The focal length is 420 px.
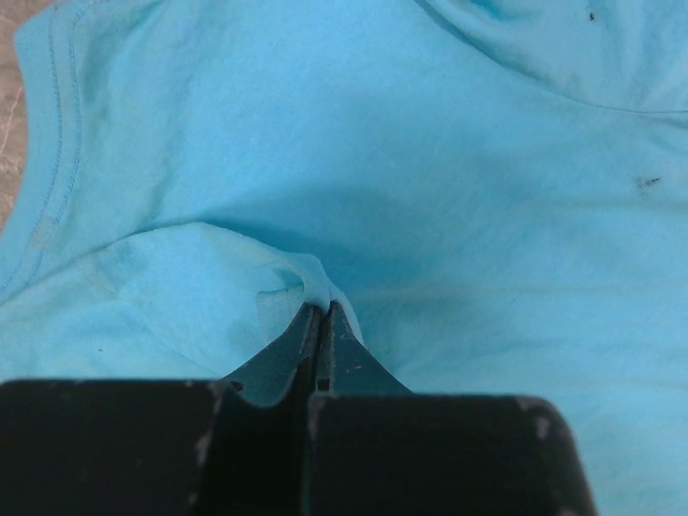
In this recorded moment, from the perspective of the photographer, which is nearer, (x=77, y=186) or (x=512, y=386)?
(x=77, y=186)

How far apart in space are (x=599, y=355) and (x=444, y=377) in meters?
0.093

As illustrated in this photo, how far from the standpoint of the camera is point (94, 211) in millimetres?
188

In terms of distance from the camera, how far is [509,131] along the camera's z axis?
0.196 meters

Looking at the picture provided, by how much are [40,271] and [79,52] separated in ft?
0.322

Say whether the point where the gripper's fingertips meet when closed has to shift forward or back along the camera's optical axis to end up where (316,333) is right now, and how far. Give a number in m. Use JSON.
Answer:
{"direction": "back", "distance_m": 0.038}

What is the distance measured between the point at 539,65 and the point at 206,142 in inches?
5.92

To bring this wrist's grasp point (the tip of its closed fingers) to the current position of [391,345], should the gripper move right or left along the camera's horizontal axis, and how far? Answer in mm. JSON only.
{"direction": "right", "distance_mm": 33}

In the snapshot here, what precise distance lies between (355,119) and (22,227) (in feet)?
0.519

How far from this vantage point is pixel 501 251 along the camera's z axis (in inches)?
8.53

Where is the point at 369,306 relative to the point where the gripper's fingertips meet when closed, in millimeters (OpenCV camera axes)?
(20, 6, 71)

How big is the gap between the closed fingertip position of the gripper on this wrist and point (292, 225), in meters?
0.067

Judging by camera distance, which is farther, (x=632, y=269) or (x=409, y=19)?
(x=632, y=269)

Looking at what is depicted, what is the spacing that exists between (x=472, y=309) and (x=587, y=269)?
0.065 meters

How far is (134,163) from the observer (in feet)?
0.605

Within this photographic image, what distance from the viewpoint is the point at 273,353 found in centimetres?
9.5

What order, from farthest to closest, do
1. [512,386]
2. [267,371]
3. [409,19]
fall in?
[512,386] → [409,19] → [267,371]

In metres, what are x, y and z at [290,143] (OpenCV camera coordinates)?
(-0.023, -0.053, 0.191)

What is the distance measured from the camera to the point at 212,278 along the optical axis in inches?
7.74

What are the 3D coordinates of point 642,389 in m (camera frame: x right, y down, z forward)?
(0.184, 0.079, 0.256)

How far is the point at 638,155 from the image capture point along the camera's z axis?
0.203 metres

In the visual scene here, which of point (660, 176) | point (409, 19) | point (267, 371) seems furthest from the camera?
point (660, 176)

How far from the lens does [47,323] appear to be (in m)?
0.197

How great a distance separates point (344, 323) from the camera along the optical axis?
12.0cm

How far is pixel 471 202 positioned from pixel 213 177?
124 millimetres

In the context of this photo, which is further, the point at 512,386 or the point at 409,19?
the point at 512,386

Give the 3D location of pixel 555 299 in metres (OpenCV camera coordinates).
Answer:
(0.117, 0.021, 0.230)
